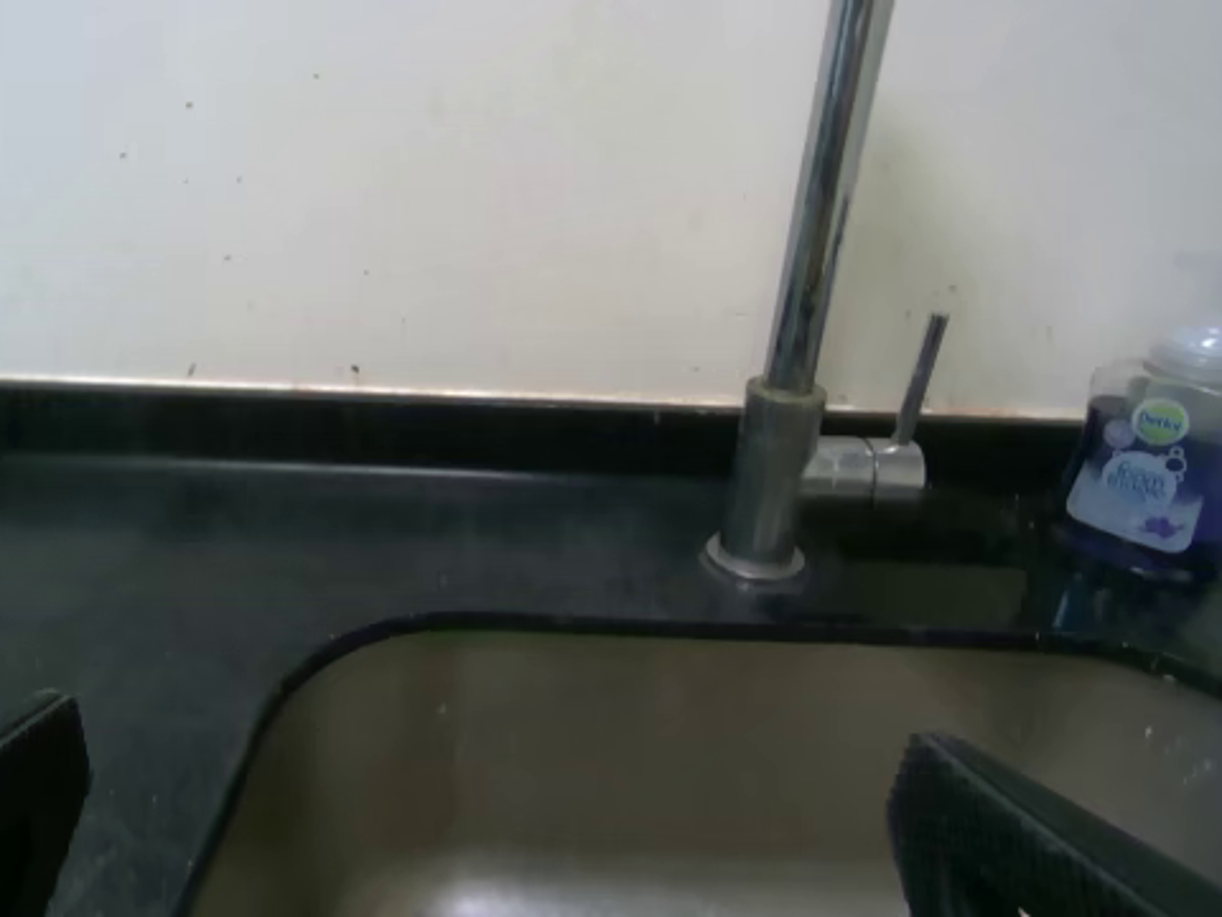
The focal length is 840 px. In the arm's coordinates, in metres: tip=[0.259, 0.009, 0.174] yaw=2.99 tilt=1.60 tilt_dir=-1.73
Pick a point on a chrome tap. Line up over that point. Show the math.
Chrome tap: at (813, 304)
Going straight down, the gripper lands: below the image
Gap right in the image ≈ 0.140 m
Gap up in the image ≈ 0.294 m
Image right, in the arm's axes = (cos(yaw), sin(yaw)) = (cos(2.99), sin(2.99)) = (-0.989, 0.151)
Image up, in the arm's axes = (-sin(yaw), cos(yaw)) = (-0.151, -0.989)
Move = gap right · image right + gap up · image up = 0.140 · (-0.989, 0.151) + 0.294 · (-0.151, -0.989) = (-0.183, -0.270) m
Goal = tip + move = (0.259, 0.009) + (-0.183, -0.270) = (0.076, -0.261) m
Length of the move = √((-0.183)² + (-0.270)²) = 0.326 m
Lined up already (within 0.02 m)? 0.326 ≥ 0.02, so no
